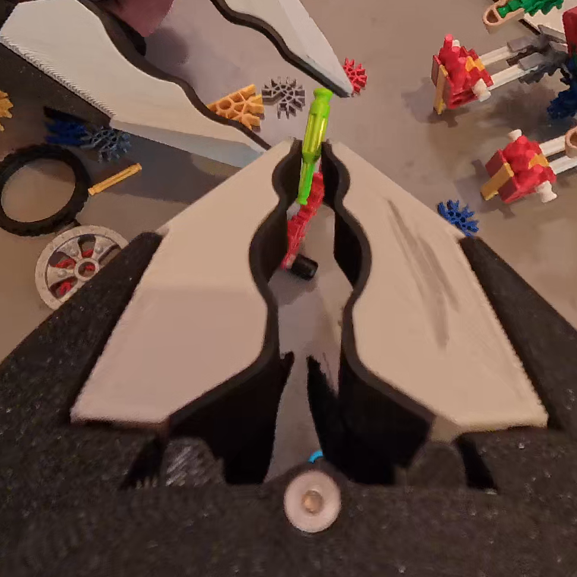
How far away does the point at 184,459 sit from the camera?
0.064m

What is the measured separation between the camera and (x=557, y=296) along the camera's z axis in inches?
8.26

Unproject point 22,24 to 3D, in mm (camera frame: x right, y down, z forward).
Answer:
(-82, -83, 139)

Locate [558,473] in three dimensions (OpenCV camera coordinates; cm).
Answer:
(3.3, 2.1, 6.2)

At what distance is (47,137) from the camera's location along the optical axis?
0.230m

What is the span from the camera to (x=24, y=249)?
218 millimetres

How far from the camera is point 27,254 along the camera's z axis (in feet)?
0.715

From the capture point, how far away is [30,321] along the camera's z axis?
21.1cm

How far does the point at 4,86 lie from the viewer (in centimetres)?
14.6

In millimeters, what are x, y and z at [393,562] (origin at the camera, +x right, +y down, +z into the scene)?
(11, 25, 53)

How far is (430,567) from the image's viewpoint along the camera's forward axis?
0.171 feet

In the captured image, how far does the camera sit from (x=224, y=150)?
16.2cm
